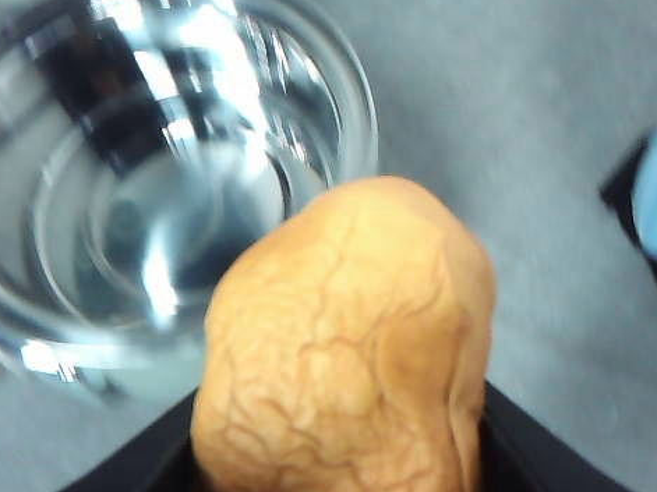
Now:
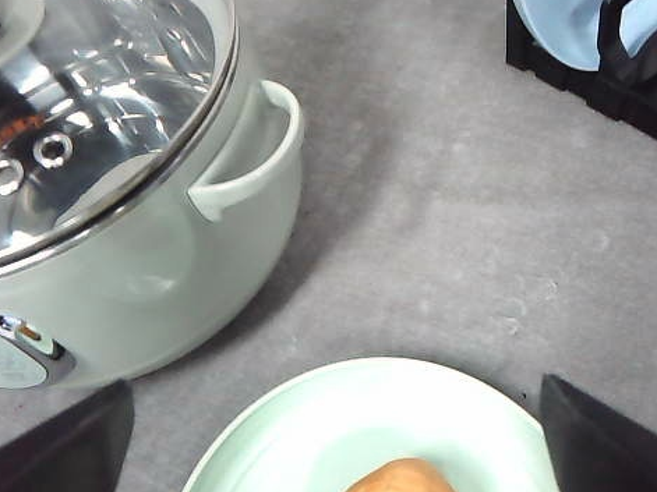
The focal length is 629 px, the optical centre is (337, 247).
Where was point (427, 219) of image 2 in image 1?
hidden
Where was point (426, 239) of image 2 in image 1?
hidden
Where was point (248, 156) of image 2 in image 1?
hidden
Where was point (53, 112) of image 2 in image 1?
[156, 97]
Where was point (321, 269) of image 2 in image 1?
hidden
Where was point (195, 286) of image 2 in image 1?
hidden
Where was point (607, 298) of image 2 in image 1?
hidden
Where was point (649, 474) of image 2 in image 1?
on the gripper
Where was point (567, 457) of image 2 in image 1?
on the gripper
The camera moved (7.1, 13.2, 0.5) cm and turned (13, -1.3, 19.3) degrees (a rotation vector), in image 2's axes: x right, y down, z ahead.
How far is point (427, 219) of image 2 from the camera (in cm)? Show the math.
Same point in image 1: hidden, so can't triangulate
Estimated depth ≈ 39.3 cm
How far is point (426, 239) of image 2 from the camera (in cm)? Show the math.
Same point in image 1: hidden, so can't triangulate
Estimated depth ≈ 38.5 cm
